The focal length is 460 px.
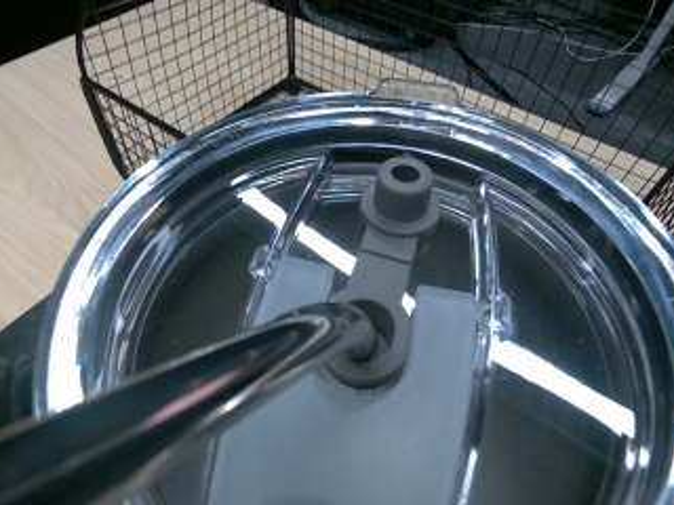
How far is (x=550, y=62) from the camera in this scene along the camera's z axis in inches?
65.73

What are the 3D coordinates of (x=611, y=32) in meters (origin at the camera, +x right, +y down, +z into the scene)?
(1.027, -0.825, 1.768)

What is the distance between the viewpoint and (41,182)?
0.358 metres

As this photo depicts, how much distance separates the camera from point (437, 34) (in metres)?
1.694

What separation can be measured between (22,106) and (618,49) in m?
1.943

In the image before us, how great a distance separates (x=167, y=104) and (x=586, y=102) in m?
1.506

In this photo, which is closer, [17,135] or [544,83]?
[17,135]

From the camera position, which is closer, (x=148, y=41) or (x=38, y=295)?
(x=38, y=295)

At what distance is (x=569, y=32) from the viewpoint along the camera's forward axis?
1.772 meters

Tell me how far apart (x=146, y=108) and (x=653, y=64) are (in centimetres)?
183.9

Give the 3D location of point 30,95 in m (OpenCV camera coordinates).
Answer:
(-0.301, -0.154, 0.428)

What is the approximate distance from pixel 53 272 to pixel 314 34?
0.388m

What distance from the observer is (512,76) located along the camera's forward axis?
5.326ft

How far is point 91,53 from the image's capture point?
0.479 metres

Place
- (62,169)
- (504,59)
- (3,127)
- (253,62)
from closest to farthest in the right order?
1. (62,169)
2. (3,127)
3. (253,62)
4. (504,59)

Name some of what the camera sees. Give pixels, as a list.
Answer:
- clear lid [411, 306]

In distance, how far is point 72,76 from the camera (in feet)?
1.479

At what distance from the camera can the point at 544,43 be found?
1.756m
